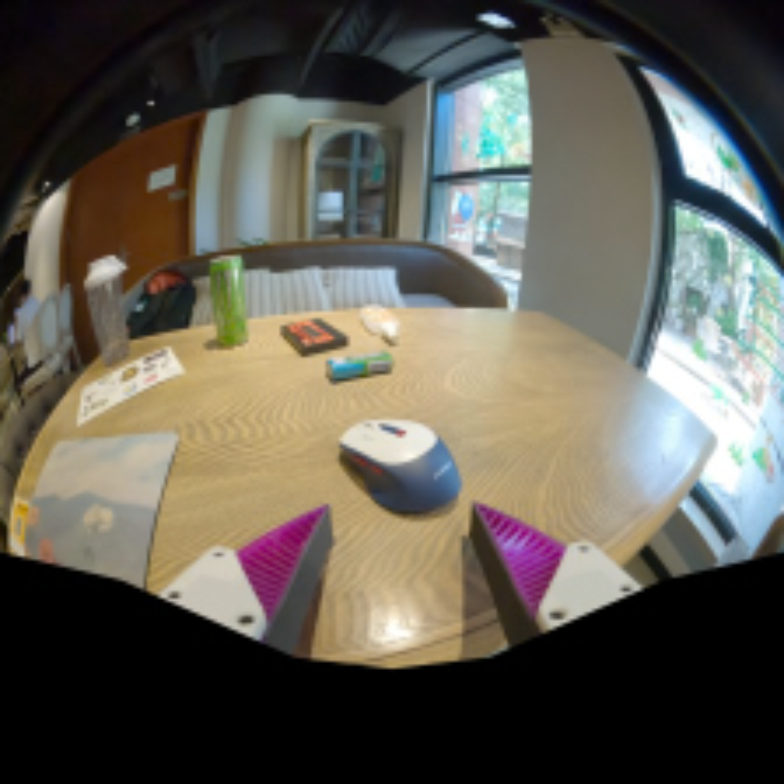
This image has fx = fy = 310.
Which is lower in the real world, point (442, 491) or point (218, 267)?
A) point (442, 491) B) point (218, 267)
A
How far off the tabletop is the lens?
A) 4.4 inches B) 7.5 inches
B
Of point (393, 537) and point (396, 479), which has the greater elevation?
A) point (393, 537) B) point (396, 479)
B
